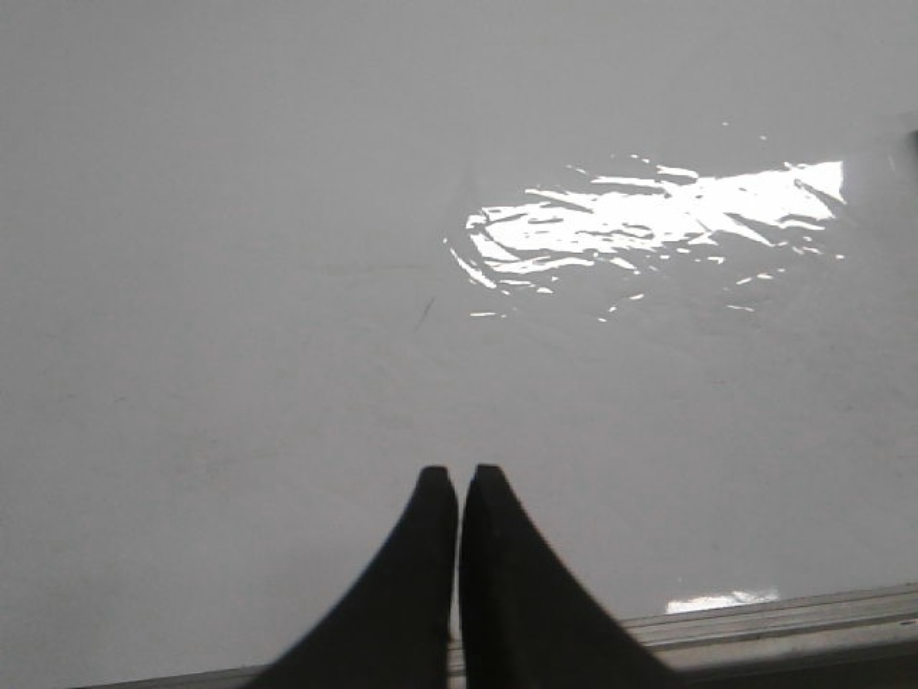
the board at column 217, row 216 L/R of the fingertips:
Left
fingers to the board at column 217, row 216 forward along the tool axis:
21.1 cm
